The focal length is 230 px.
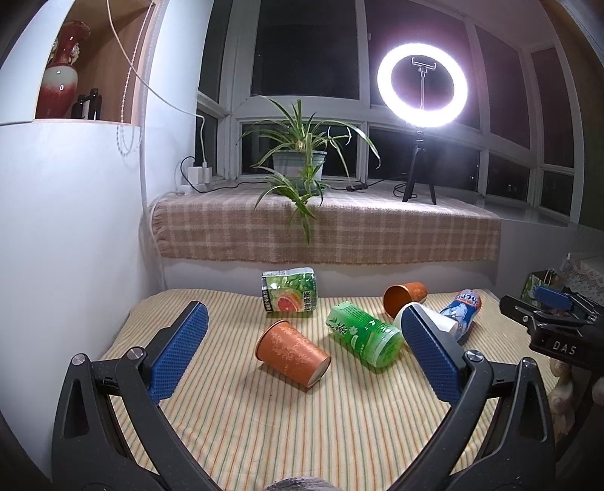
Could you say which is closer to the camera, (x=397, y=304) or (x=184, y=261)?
(x=397, y=304)

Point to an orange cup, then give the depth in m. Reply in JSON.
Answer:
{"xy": [293, 353], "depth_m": 0.261}

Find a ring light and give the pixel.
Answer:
(422, 89)

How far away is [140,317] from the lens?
1.179 ft

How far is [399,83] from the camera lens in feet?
1.629

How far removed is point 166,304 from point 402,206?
55.8 centimetres

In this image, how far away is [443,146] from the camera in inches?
45.06

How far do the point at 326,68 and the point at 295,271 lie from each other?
1141 millimetres

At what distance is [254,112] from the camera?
1.052 meters

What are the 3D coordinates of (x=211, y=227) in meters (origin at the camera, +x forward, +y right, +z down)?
(0.477, -0.199, -0.025)

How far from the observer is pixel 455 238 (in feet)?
1.615

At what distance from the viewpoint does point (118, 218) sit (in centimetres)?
37.3

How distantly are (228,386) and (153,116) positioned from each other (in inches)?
23.63

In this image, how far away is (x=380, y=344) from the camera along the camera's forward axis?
0.903 feet

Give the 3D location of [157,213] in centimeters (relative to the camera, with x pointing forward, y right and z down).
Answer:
(46.3, -33.9, -5.9)

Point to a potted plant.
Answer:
(300,162)

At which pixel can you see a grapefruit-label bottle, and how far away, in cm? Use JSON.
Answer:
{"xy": [289, 291], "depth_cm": 39.3}

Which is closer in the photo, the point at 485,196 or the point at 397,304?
the point at 397,304

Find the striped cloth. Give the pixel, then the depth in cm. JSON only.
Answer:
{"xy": [264, 416], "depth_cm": 21.6}

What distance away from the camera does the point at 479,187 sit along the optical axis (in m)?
1.195

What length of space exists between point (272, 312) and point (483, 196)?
1540mm

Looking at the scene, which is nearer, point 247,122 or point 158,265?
point 158,265
